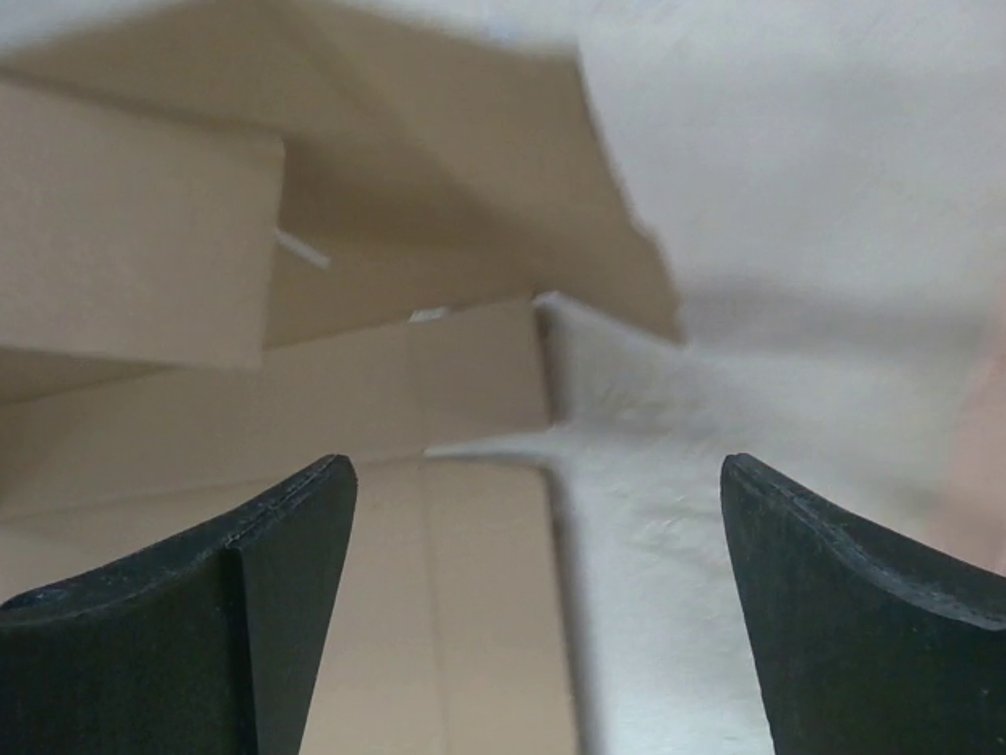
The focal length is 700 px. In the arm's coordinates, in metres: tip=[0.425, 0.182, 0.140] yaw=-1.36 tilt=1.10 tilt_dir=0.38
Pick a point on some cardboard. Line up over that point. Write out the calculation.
Cardboard: pixel (63, 217)
Going straight down, the gripper lands at: (642, 492)
Offset right in the image ≈ -0.076 m
Offset up in the image ≈ 0.045 m
Image right, in the arm's axes = (cos(yaw), sin(yaw)) = (cos(-1.36), sin(-1.36)) = (0.209, -0.978)
Image up, in the arm's axes = (-sin(yaw), cos(yaw)) = (0.978, 0.209)
Move = offset right × image right + offset up × image up = -0.076 × (0.209, -0.978) + 0.045 × (0.978, 0.209) = (0.028, 0.084) m
Target = tip + move = (0.425, 0.182) + (0.028, 0.084) = (0.453, 0.266) m
Distance to move = √(0.028² + 0.084²) = 0.089 m
Lined up before the move (within 0.02 m)? 0.089 ≥ 0.02, so no
